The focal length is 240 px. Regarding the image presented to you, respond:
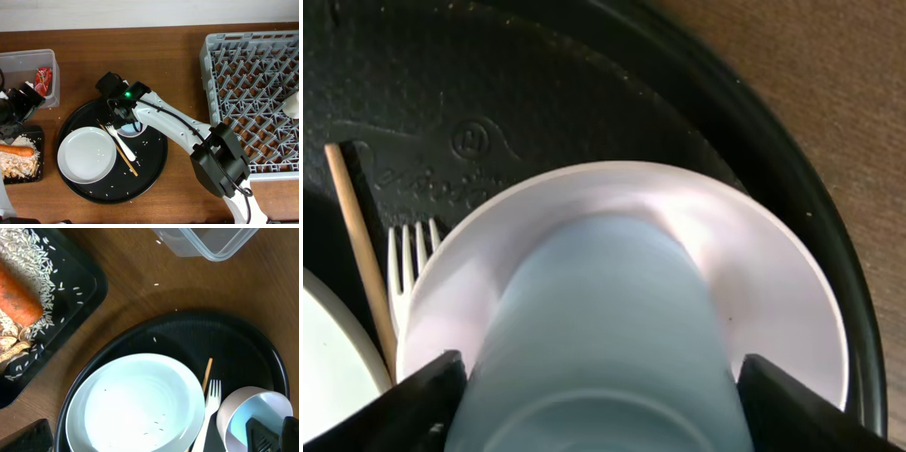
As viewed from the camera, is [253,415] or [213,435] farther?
[213,435]

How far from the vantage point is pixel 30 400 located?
29.4 centimetres

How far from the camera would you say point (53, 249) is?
0.848ft

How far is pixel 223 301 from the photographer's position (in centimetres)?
32.6

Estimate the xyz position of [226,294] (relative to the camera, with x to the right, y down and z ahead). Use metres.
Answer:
(0.109, -0.064, 0.324)

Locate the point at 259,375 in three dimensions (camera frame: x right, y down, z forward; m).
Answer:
(0.179, 0.058, 0.367)

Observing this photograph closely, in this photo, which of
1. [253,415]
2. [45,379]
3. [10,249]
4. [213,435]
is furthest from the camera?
[213,435]

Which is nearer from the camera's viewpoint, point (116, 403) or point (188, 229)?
point (188, 229)

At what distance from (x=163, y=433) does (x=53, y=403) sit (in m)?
0.16

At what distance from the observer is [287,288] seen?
1.143 feet

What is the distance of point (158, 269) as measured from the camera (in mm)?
294

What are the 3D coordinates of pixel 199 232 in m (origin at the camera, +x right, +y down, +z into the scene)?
(0.063, -0.136, 0.295)

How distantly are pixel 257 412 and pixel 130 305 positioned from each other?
0.758 feet

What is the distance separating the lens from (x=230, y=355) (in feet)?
1.14

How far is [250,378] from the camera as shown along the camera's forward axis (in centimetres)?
36.4

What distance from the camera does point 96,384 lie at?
302mm

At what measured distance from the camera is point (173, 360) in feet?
1.01

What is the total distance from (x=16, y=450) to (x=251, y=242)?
0.34 metres

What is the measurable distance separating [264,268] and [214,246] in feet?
0.50

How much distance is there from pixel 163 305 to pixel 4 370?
0.654ft

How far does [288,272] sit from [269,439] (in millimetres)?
245

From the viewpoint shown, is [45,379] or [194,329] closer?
[45,379]

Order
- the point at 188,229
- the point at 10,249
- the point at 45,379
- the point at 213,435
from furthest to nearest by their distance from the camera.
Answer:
1. the point at 213,435
2. the point at 45,379
3. the point at 10,249
4. the point at 188,229
